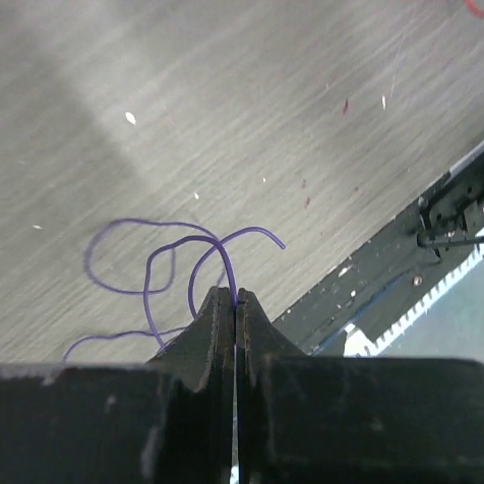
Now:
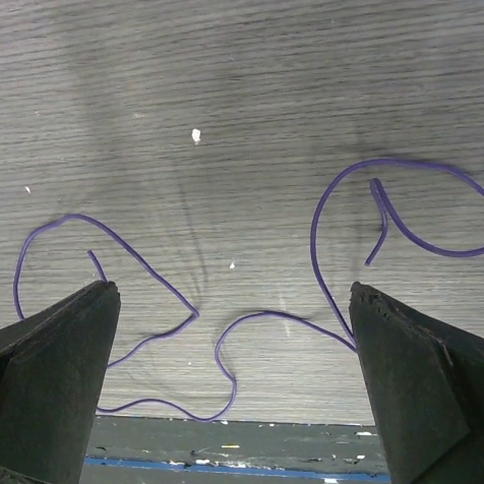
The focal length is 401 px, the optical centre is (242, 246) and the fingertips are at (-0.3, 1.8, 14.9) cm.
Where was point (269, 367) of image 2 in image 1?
[259, 260]
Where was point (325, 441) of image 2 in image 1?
[327, 298]
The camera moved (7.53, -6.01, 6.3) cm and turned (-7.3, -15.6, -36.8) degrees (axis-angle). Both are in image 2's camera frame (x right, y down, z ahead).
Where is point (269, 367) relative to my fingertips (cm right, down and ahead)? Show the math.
Same point in image 1: (259, 260)
Lens distortion: small
Corrected for the turn = (259, 260) rotated by (7.3, 15.6, 36.8) degrees = (369, 255)
Shift in y = 255 − 367 = -112 px
Pixels from centre = 255 − 246 = 9 px
Depth = (focal length × move down − pixels from centre × move ahead) / shift = (401 × (-6.01) − 9 × 6.3) / (-112) = (-2410.01 − 56.7) / (-112) = -2466.71 / (-112) = 22.0 cm
Right of the camera = (x − centre x) × depth / focal length = (269 − 242) × 22.0 / 401 = 1.5 cm
Down from the camera = (y − centre y) × depth / focal length = (367 − 246) × 22.0 / 401 = 6.6 cm
Offset = (right, down, depth) − fingertips = (1.5, 6.6, 22.0) − (-0.3, 1.8, 14.9) = (1.8, 4.8, 7.1) cm
If I closed now, would that point be between the fingertips? no
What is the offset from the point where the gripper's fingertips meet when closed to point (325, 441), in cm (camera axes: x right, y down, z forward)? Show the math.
Same point in image 1: (327, 298)
Lens distortion: small
Corrected for the turn = (327, 298) rotated by (7.3, 15.6, 36.8) degrees = (403, 331)
Shift in y = 331 − 441 = -110 px
Pixels from centre = 331 − 246 = 85 px
Depth = (focal length × move down − pixels from centre × move ahead) / shift = (401 × (-6.01) − 85 × 6.3) / (-110) = (-2410.01 − 535.5) / (-110) = -2945.51 / (-110) = 26.8 cm
Right of the camera ≈ 5.7 cm
Down from the camera ≈ 13.2 cm
Offset = (right, down, depth) − fingertips = (5.7, 13.2, 26.8) − (-0.3, 1.8, 14.9) = (6.0, 11.4, 11.9) cm
If I closed now, would that point be between the fingertips? no
